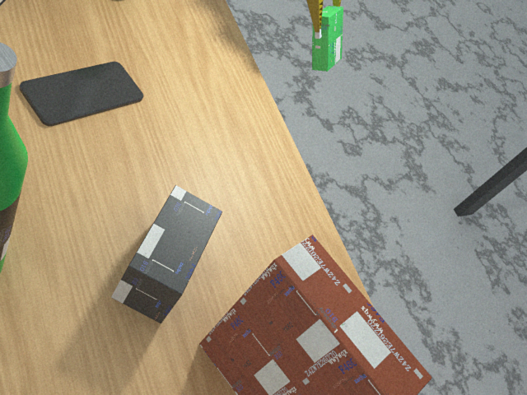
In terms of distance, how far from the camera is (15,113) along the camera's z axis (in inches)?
31.11

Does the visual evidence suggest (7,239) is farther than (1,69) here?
Yes

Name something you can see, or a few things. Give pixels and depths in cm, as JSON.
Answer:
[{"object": "box", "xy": [328, 39], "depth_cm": 100.5}]

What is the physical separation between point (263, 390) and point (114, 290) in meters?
0.20

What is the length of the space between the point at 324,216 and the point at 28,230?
0.41 meters

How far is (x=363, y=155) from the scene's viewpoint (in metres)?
2.15

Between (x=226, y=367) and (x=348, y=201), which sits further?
(x=348, y=201)

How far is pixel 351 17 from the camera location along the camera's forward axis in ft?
8.63

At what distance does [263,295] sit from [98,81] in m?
0.43

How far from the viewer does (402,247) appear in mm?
1977

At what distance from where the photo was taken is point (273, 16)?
239.7 cm

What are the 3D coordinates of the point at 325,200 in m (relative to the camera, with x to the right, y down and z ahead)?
(0.194, 0.009, 1.950)

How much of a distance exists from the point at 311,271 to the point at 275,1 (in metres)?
2.06

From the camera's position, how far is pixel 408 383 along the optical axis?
55.6cm

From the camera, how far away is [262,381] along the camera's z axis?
658mm

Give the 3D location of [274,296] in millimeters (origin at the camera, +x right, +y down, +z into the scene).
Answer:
(10, 94, 591)

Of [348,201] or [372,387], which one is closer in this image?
[372,387]

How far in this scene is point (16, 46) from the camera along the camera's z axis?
85.3cm
